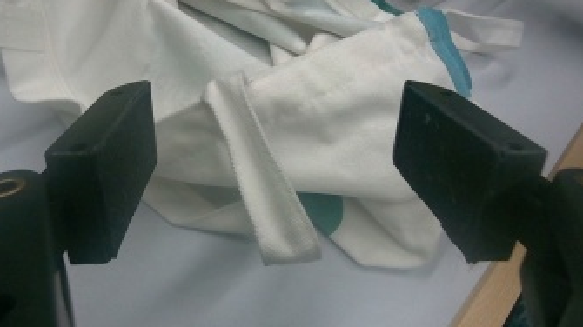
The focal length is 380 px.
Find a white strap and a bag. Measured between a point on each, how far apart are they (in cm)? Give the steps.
White strap: pixel (281, 223), depth ≈ 14.5 cm
Bag: pixel (214, 2), depth ≈ 31.3 cm
Offset across the image ≈ 14.3 cm
Depth offset = 31.3 − 14.5 = 16.8 cm
Distance = √(offset across the image² + depth offset²) = √(14.3² + 16.8²) = 22.1 cm
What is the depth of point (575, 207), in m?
0.062
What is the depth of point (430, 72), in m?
0.209
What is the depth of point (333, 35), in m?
0.306
